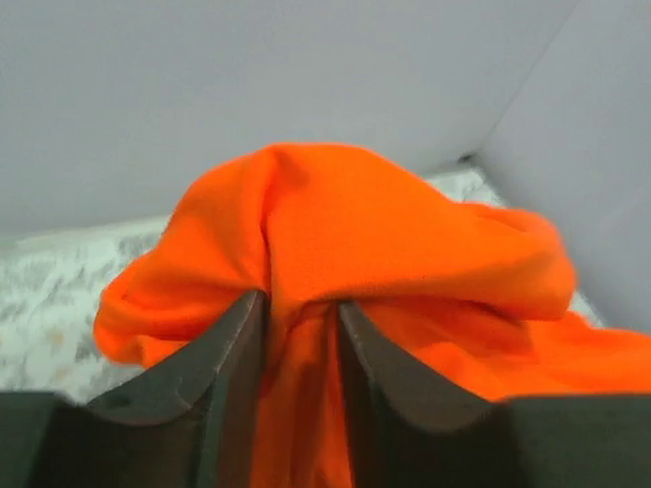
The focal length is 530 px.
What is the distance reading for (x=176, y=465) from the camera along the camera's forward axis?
0.176 feet

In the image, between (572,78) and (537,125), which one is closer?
(572,78)

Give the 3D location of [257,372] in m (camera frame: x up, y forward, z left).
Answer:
(-0.031, 0.128, 0.017)

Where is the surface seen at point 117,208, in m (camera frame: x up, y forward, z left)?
(0.044, 0.642, 0.259)

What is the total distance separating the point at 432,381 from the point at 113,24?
486mm

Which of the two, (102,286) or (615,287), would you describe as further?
(615,287)

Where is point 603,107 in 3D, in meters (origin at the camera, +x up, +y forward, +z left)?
(0.187, 0.734, -0.381)

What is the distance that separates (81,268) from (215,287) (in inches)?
20.14

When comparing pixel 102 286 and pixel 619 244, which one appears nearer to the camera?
pixel 102 286

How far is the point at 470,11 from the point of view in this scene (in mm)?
658

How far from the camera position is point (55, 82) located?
48.0 centimetres

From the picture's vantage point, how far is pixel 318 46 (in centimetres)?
59.2

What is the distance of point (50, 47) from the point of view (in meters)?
0.452

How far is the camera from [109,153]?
1.876 ft

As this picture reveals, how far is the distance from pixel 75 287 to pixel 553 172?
0.694 metres

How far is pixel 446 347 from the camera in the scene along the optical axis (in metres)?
0.154

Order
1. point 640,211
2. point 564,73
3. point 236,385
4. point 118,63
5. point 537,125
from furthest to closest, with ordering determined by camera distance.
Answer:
point 537,125 > point 564,73 > point 640,211 > point 118,63 > point 236,385

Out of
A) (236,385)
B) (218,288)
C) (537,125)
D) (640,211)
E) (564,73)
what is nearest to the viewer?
(236,385)

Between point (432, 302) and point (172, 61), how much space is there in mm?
459

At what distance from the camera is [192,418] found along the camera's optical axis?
62 millimetres

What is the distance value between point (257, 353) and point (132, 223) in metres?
0.579

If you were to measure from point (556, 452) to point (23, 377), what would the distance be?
567 mm

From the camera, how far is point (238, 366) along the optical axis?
0.315ft
